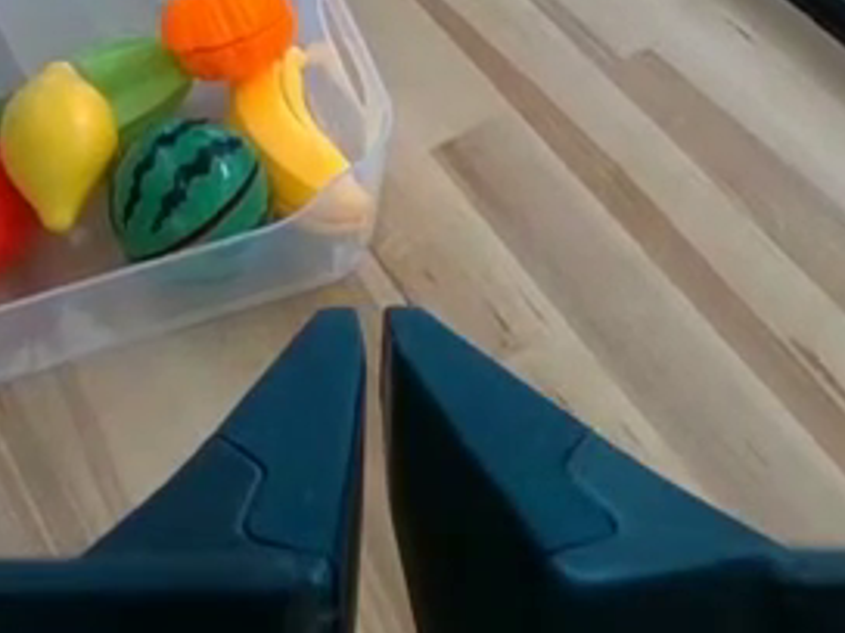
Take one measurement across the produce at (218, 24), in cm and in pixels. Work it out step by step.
Real size ≈ 5.2 cm
Edges: (163, 24), (293, 24)
Size in pixels = 293 - 163 = 130 px
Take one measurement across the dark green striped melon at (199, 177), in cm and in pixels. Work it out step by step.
Real size ≈ 5.6 cm
Edges: (110, 203), (256, 162)
Size in pixels = √((256 - 110)² + (203 - 162)²) = 152 px
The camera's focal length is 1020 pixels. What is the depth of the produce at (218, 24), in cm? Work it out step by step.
Distance = focal length · real size / size in pixels = 1020 · 5.2 / 130 = 40.8 cm
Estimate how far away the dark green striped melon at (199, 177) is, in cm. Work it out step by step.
Distance = focal length · real size / size in pixels = 1020 · 5.6 / 152 = 37.6 cm
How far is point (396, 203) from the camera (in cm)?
41.8
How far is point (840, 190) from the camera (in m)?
0.400
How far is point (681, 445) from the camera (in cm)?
34.5
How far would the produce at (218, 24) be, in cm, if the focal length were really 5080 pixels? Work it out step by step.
Distance = focal length · real size / size in pixels = 5080 · 5.2 / 130 = 203.2 cm
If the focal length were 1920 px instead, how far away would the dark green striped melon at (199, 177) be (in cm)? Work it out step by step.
Distance = focal length · real size / size in pixels = 1920 · 5.6 / 152 = 70.7 cm
